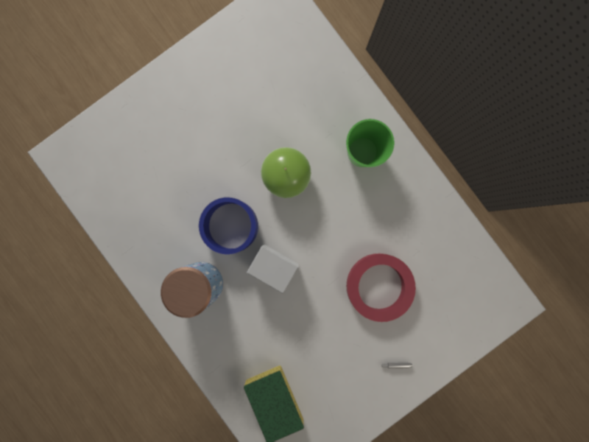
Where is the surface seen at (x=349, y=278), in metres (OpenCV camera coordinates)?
(0.090, 0.095, 0.703)

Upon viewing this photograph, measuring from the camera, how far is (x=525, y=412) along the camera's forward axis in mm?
1580

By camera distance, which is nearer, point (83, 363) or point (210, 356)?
point (210, 356)

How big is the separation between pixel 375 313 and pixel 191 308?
0.966ft

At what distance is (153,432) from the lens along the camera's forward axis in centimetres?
158.2

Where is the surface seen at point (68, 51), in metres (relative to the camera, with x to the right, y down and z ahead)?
(-0.853, -0.640, 1.617)

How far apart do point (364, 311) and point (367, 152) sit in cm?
26.6

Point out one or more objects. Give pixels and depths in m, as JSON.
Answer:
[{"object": "can", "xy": [191, 289], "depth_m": 0.618}, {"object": "sponge", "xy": [274, 404], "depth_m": 0.689}]

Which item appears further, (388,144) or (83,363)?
(83,363)

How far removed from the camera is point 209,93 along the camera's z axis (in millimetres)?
735

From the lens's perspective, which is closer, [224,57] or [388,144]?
[388,144]

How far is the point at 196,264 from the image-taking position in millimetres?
675

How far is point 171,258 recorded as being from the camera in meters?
0.729

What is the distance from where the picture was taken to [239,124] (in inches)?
28.89

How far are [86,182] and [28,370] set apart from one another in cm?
123.1

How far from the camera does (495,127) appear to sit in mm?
1193

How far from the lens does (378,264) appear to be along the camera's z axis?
703 mm

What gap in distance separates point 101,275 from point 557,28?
1551mm
